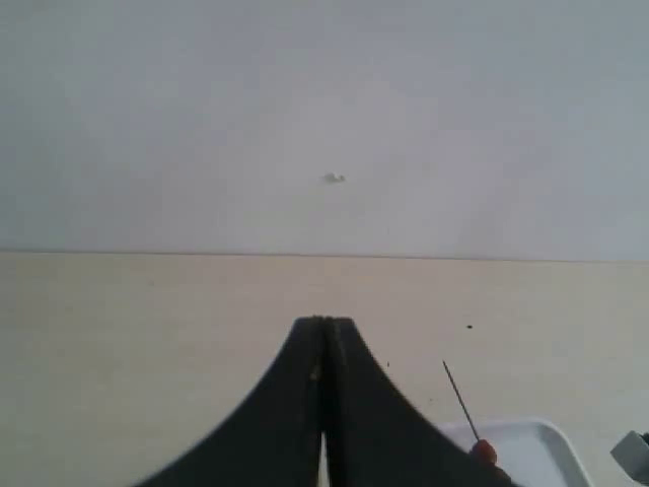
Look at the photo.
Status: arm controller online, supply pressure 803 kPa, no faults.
What's the camera's distance to the point at (189, 247)? Use centimeters. Number only.
59.2
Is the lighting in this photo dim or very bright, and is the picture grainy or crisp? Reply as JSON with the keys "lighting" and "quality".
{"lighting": "dim", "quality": "grainy"}
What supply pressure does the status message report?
The reported supply pressure is 803 kPa.
Check whether the point at (501, 384) lies at a greater depth than the spot near (486, 451).
Yes
Determine whether the point at (82, 62) is positioned farther from the camera than the point at (541, 455).
No
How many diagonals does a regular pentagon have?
Five diagonals
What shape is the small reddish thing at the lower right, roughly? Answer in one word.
Round
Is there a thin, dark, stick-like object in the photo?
Yes, a thin dark stick-like object is visible at the lower right.
